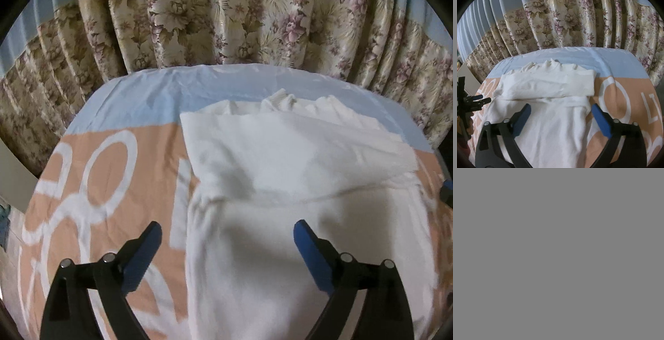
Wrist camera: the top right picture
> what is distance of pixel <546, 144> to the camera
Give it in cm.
The camera is 13.5 centimeters from pixel <546, 144>.
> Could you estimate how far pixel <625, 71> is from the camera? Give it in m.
0.228 meters, roughly.
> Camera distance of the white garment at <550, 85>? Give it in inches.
I'd estimate 9.2 inches.
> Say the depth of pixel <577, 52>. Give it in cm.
It's about 36.9 centimeters away.
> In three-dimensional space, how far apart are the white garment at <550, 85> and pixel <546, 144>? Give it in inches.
They're about 6.4 inches apart.
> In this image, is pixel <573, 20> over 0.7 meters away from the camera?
No.
